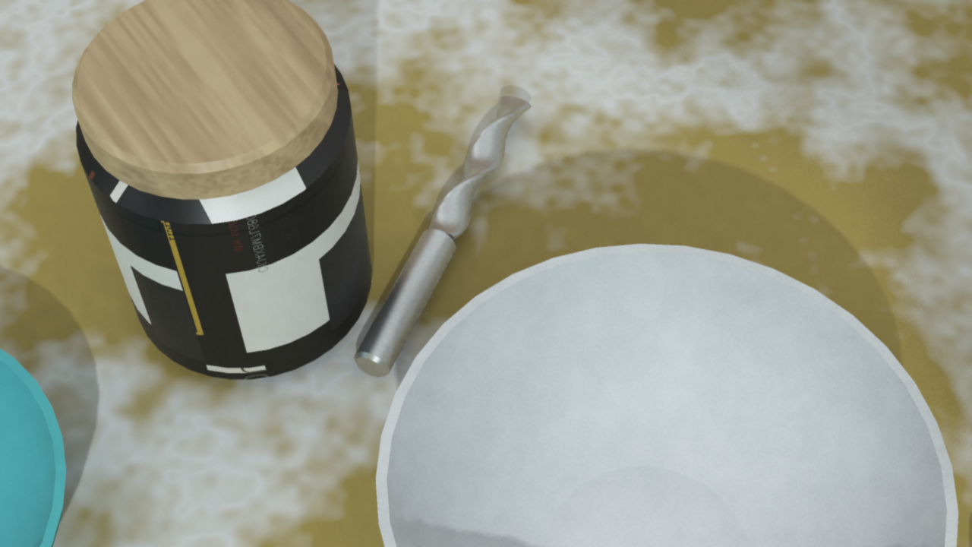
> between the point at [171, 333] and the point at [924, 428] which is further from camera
The point at [171, 333].
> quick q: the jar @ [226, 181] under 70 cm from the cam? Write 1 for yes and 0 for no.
1
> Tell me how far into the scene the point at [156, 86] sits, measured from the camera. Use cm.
Approximately 40.2 cm.
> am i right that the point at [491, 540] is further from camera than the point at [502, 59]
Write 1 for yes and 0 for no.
0
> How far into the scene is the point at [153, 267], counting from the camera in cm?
Approximately 42.2 cm.
